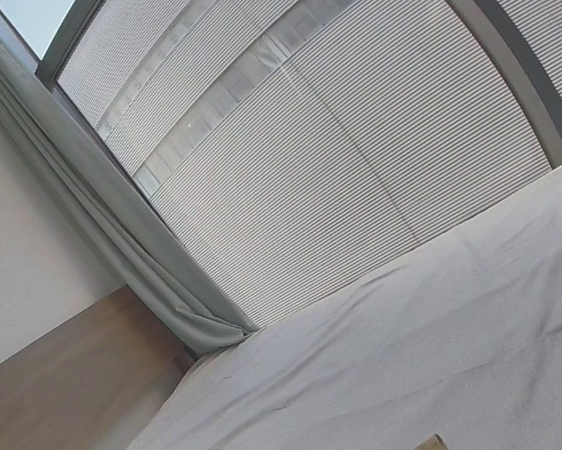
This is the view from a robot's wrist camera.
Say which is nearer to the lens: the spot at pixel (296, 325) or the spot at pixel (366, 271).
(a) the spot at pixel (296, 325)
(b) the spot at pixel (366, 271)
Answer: a
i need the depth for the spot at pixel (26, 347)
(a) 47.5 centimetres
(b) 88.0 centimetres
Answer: b
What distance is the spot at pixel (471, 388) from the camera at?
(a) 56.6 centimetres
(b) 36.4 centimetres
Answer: b
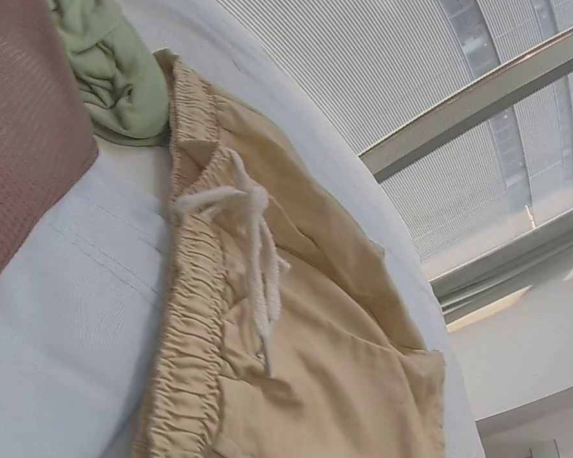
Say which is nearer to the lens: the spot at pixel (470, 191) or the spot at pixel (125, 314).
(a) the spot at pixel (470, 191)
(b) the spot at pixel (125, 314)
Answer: b
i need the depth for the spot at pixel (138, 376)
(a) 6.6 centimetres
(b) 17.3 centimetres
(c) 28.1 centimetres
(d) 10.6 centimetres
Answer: d
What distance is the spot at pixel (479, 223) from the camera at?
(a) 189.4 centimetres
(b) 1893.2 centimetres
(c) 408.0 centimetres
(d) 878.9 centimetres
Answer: a
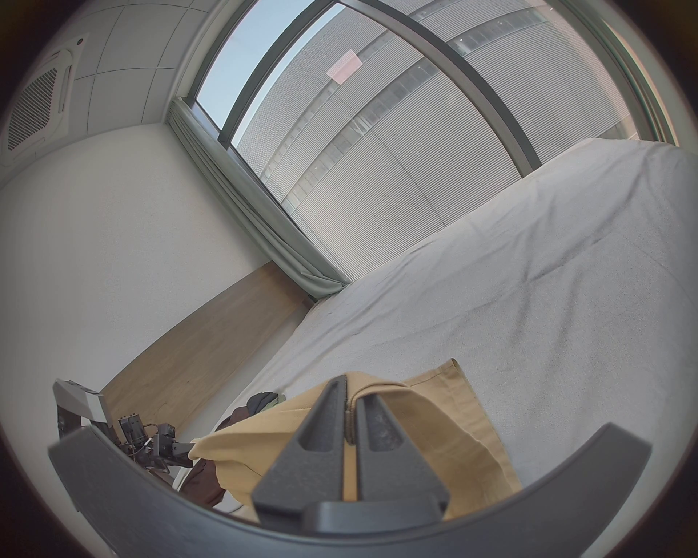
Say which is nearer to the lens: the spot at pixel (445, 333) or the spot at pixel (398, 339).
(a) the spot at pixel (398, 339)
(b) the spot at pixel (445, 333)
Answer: b
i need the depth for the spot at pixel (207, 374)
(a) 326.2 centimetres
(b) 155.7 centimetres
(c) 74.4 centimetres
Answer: c
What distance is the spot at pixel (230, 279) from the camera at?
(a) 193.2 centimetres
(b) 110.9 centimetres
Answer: b
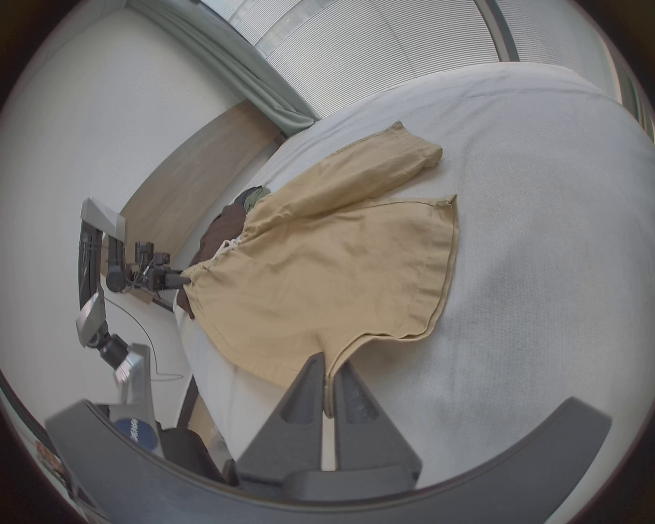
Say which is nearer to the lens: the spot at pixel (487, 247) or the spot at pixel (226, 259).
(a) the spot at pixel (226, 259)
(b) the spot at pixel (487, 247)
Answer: b
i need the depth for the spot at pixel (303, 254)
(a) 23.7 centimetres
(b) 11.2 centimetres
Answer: a
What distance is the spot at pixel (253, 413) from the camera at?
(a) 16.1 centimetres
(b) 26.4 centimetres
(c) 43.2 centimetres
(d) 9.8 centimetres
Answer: a
